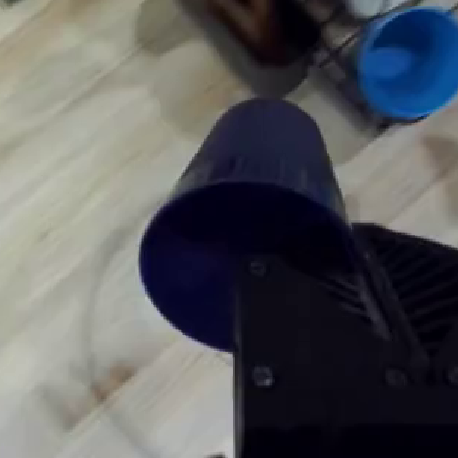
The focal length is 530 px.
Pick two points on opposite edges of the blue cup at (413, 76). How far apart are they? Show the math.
Physical size ≈ 7.8 cm
Opposite edges: (413, 8), (413, 121)
Size in the image = 121 - 8 = 113 px
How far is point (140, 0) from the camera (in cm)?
50.4
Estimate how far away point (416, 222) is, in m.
0.475
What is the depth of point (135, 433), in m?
0.454
